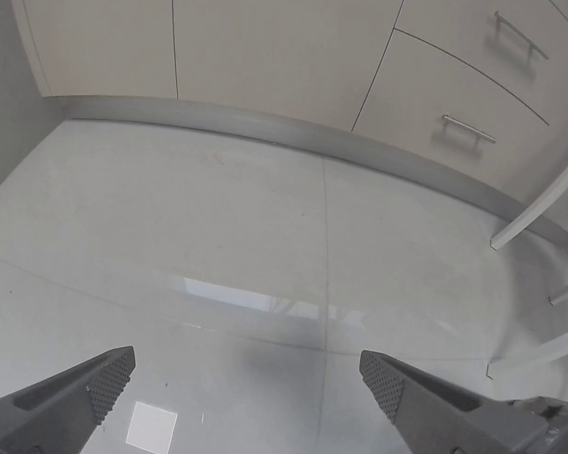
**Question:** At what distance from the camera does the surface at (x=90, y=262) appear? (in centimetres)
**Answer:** 31 centimetres

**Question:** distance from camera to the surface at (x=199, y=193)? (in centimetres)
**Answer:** 45 centimetres

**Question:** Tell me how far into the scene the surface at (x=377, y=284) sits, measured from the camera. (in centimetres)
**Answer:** 42 centimetres

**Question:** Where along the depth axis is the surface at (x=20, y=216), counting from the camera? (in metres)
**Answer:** 0.31 metres

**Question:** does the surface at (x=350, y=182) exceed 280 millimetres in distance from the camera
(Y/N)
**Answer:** Y

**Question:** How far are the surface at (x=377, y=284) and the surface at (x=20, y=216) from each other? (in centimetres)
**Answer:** 72 centimetres

